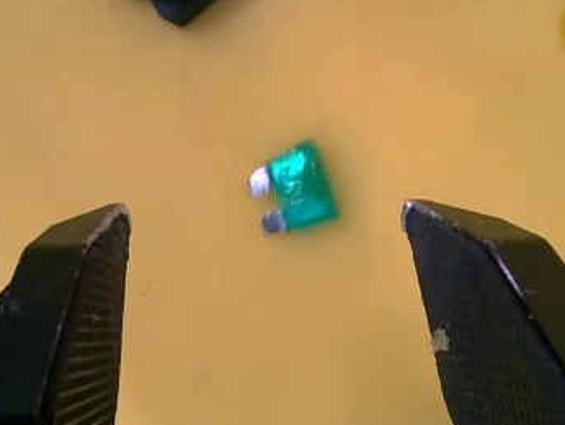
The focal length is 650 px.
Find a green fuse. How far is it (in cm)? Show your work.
Pixel: (296, 187)
Edge pixels: (280, 156), (304, 228)
Size in the image = sqrt((304 - 280)^2 + (228 - 156)^2) = 76 px
Physical size ≈ 1.6 cm
Distance from the camera = focal length * physical size / size in the image = 650 * 1.6 / 76 = 13.7 cm
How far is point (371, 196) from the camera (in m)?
0.136
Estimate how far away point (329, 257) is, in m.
0.139
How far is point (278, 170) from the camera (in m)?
0.140
